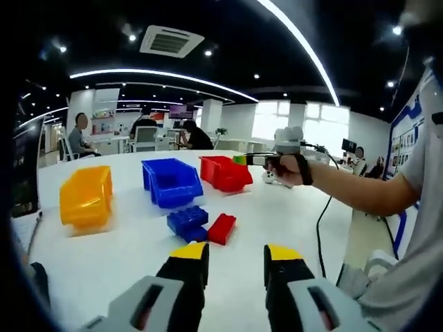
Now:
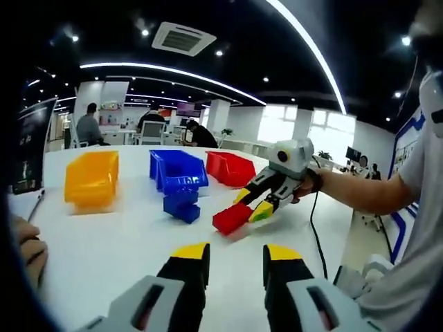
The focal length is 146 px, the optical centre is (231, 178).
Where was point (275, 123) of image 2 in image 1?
[269, 119]
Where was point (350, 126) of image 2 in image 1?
[344, 117]
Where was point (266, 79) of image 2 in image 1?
[257, 76]
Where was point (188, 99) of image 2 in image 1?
[180, 101]
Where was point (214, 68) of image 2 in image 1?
[204, 69]
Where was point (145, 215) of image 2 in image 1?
[141, 231]
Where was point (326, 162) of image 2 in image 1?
[322, 155]
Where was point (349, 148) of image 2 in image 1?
[344, 140]
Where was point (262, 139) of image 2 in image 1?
[257, 136]
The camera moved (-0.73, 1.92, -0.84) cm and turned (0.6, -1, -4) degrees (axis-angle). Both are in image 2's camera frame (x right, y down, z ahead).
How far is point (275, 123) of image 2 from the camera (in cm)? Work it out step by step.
In image 1: (269, 119)
Lens distortion: too large to triangulate
Depth by eye ≈ 483.8 cm
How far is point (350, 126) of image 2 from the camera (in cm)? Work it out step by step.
In image 1: (344, 117)
Lens distortion: too large to triangulate
Depth by eye ≈ 303.8 cm
